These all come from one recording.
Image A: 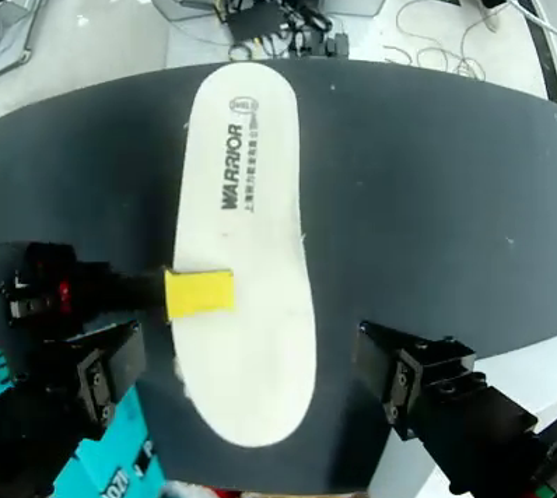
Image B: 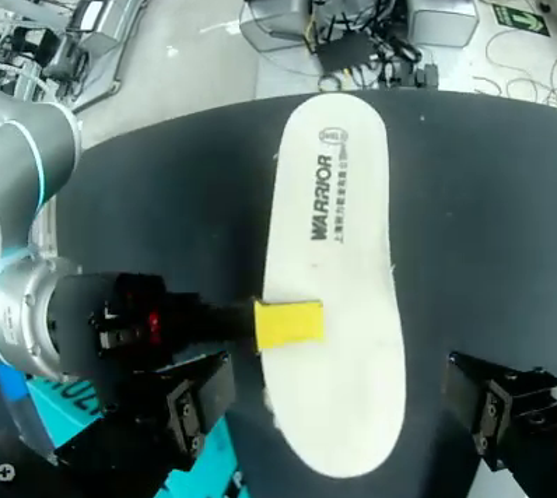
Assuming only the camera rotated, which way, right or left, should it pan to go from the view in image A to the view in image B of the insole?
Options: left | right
left
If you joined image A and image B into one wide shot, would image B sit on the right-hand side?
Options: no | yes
no
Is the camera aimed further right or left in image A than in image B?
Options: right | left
right
